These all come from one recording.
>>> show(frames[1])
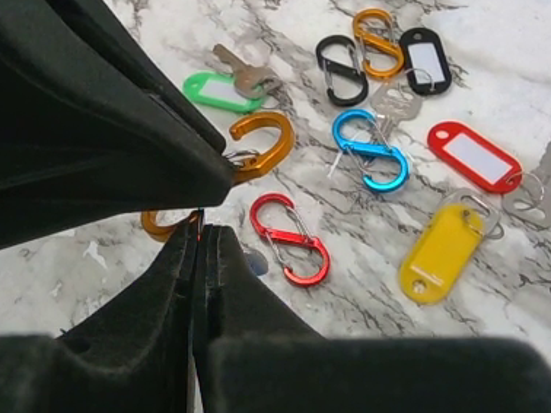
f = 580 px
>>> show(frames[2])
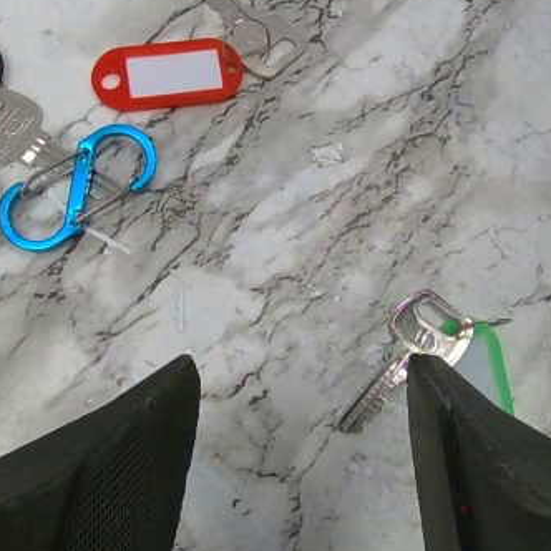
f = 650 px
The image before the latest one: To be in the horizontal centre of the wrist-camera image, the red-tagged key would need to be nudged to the left.
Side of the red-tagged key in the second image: left.
